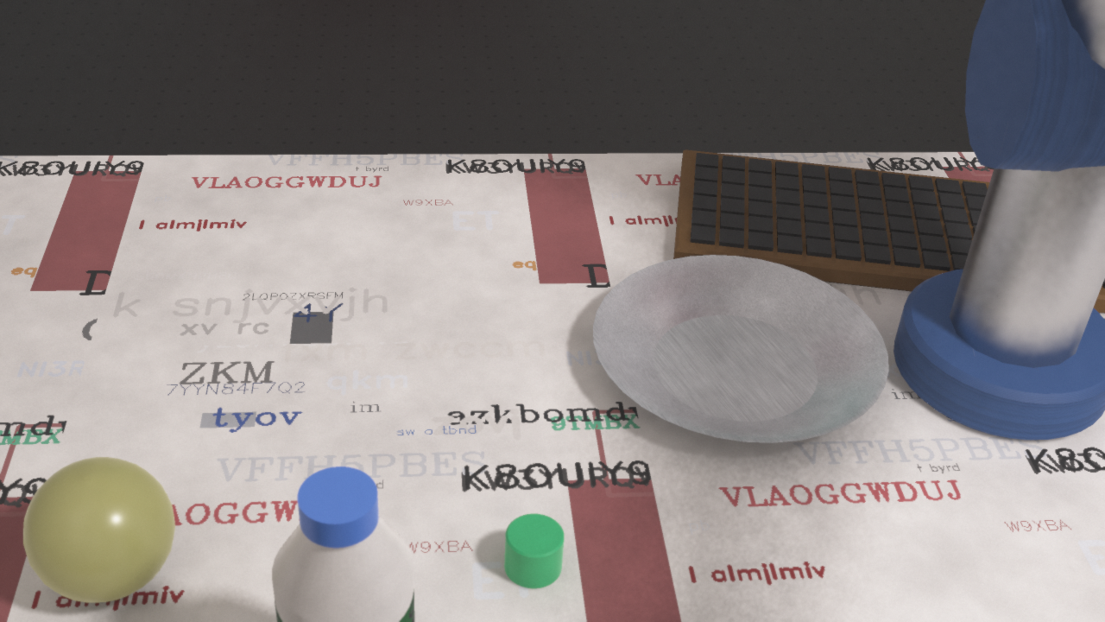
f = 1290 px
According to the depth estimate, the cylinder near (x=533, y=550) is 24.2 inches from the camera.
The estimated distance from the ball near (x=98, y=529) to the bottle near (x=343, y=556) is 5.8 inches.
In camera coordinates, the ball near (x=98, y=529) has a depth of 22.4 inches.
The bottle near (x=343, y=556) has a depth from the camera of 19.1 inches.
